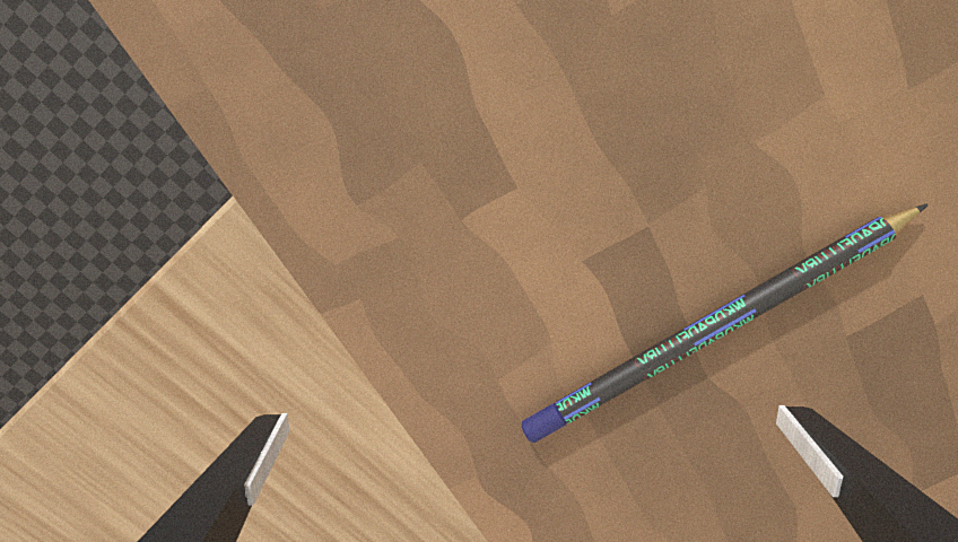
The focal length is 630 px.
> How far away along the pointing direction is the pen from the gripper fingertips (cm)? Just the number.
6.2
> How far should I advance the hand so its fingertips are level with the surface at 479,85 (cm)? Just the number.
7.0
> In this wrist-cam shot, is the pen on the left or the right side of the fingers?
right
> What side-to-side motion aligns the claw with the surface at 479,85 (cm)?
left by 1.2
